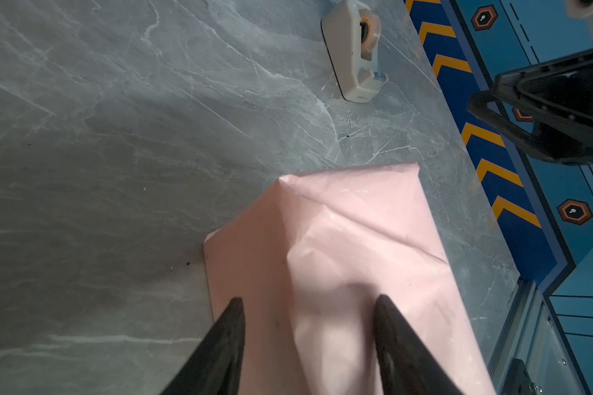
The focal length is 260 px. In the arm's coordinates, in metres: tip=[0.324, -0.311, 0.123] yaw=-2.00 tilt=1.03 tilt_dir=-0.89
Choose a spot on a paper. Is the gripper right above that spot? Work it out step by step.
Paper: at (336, 239)
Going straight down, the gripper lands at: (307, 313)
Offset right in the picture ≈ -0.001 m
Offset up in the picture ≈ 0.023 m
Picture right, in the arm's axes = (cos(yaw), sin(yaw)) = (cos(-2.00), sin(-2.00)) = (-0.416, -0.909)
Picture up, in the arm's axes = (-sin(yaw), cos(yaw)) = (0.909, -0.416)
Move = offset right × picture right + offset up × picture up = -0.001 × (-0.416, -0.909) + 0.023 × (0.909, -0.416) = (0.021, -0.009) m
Target = tip + move = (0.324, -0.311) + (0.021, -0.009) = (0.345, -0.320) m
Distance to move = √(0.021² + (-0.009)²) = 0.023 m
Lined up (within 0.02 m)? 0.023 ≥ 0.02, so no
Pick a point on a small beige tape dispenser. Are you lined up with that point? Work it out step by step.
Small beige tape dispenser: at (351, 26)
Going straight down, the gripper lands at: (307, 313)
Offset right in the picture ≈ 0.116 m
Offset up in the picture ≈ 0.282 m
Picture right, in the arm's axes = (cos(yaw), sin(yaw)) = (cos(-2.00), sin(-2.00)) = (-0.416, -0.909)
Picture up, in the arm's axes = (-sin(yaw), cos(yaw)) = (0.909, -0.416)
Move = offset right × picture right + offset up × picture up = 0.116 × (-0.416, -0.909) + 0.282 × (0.909, -0.416) = (0.208, -0.223) m
Target = tip + move = (0.324, -0.311) + (0.208, -0.223) = (0.532, -0.534) m
Distance to move = √(0.208² + (-0.223)²) = 0.305 m
Lined up (within 0.02 m)? 0.305 ≥ 0.02, so no
